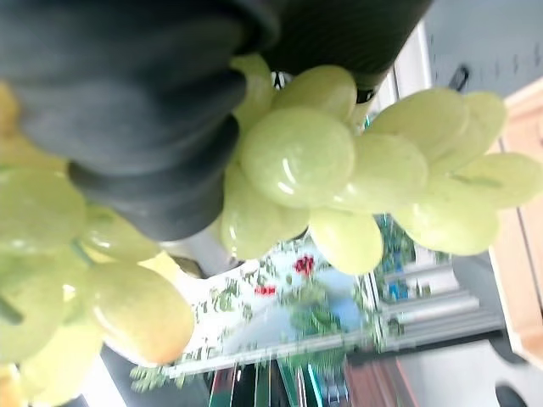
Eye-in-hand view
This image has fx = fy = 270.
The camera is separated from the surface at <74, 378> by 7.9 centimeters.
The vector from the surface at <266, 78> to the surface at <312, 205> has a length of 3.6 centimeters.
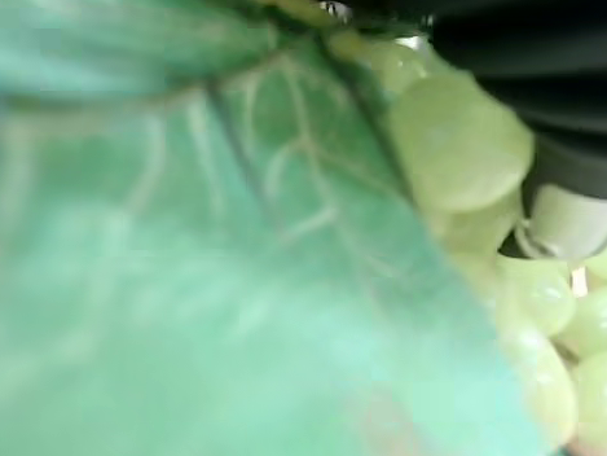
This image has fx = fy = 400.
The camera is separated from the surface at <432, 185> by 10.1 centimeters.
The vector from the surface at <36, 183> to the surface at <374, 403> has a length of 11.4 centimeters.
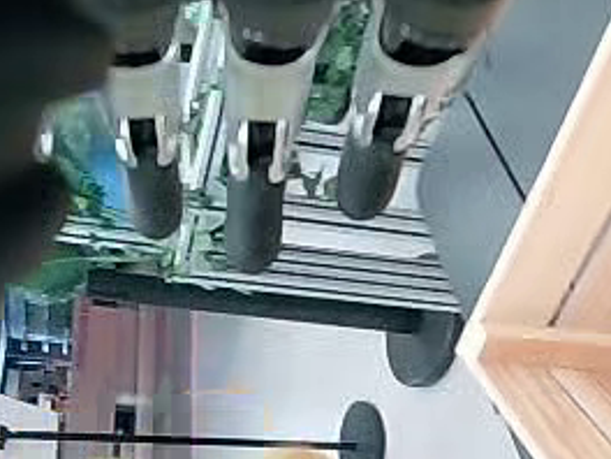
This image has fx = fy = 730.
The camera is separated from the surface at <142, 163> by 19.3 centimeters.
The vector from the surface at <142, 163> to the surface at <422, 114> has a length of 7.0 centimeters.
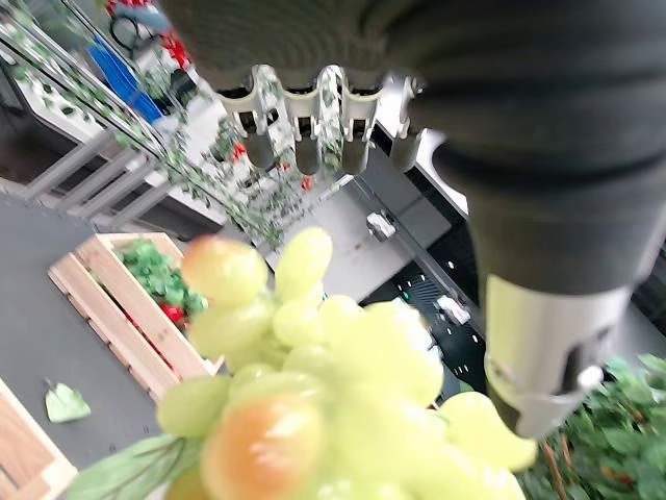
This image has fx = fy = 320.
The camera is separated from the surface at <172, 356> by 62.8 centimeters.
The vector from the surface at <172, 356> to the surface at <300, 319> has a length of 63.2 centimeters.
